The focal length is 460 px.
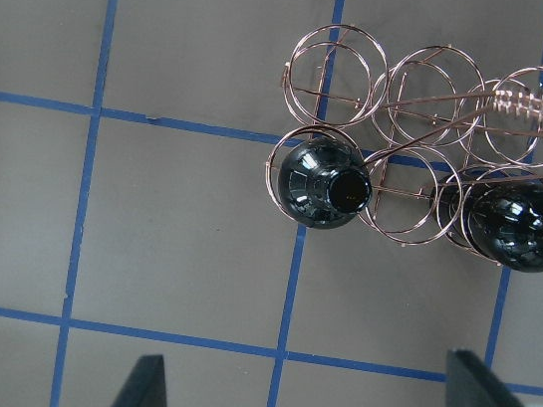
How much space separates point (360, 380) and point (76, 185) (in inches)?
15.33

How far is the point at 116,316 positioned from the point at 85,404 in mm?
109

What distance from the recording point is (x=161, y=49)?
0.496 m

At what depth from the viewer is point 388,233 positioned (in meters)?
0.476

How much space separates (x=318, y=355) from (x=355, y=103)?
288 mm

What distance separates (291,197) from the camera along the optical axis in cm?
34.5

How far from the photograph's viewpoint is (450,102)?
50.7 centimetres

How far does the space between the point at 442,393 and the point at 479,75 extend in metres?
0.359

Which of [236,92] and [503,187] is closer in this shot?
[503,187]

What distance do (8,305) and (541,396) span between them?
2.040 feet

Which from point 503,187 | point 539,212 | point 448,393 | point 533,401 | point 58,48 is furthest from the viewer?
point 533,401

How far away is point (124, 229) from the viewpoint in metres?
0.514

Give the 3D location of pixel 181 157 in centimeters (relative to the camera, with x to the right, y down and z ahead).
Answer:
(-9.9, -5.1, 50.7)

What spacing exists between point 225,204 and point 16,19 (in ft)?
0.991

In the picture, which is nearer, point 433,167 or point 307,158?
point 307,158

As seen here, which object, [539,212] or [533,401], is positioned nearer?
[539,212]

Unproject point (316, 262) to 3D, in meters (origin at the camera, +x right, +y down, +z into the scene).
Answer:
(0.051, 0.066, 0.521)

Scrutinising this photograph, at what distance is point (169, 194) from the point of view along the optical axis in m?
0.511

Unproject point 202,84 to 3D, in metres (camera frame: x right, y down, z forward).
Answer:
(-0.075, -0.131, 0.500)

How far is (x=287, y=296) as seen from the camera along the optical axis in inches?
20.66

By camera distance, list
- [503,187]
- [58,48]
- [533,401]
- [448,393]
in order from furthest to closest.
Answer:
1. [533,401]
2. [58,48]
3. [503,187]
4. [448,393]

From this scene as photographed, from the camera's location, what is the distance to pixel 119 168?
0.507 meters

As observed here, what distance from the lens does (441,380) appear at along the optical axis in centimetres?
53.7
